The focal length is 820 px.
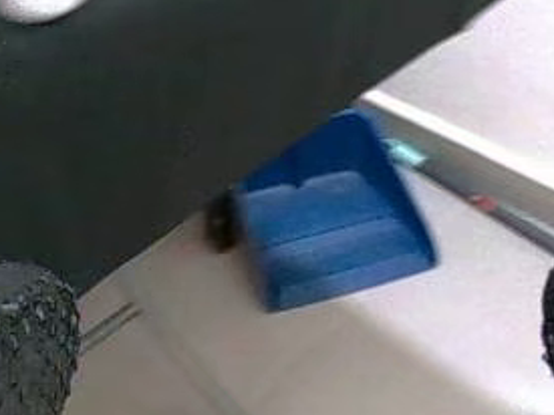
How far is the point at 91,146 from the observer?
0.278 m

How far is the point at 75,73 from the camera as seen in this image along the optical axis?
263mm

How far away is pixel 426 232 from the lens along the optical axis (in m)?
1.142

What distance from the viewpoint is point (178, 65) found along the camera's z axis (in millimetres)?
292

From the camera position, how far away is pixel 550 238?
46.70 inches

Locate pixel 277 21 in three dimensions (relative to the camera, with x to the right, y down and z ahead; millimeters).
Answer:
(0, -72, 319)

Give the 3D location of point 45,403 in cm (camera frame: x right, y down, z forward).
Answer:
(-2.5, 2.1, 8.8)

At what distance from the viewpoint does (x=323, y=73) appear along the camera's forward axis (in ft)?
1.158

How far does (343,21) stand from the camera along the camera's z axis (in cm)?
34.9

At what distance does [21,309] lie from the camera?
83 mm

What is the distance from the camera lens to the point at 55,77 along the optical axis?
259 millimetres

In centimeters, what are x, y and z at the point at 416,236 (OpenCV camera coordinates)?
(19.3, 4.1, 115.5)
